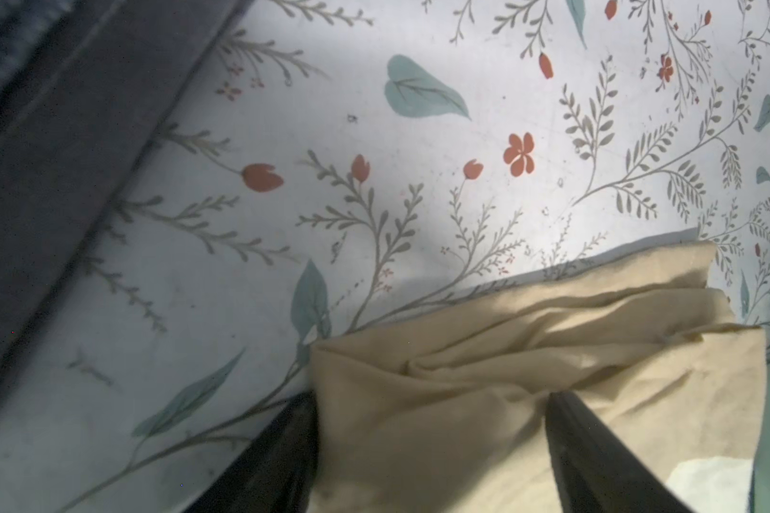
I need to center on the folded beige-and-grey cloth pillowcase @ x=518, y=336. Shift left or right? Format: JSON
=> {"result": "right"}
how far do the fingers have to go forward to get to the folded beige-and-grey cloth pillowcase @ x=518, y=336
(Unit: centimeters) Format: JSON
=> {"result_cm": 3.1}
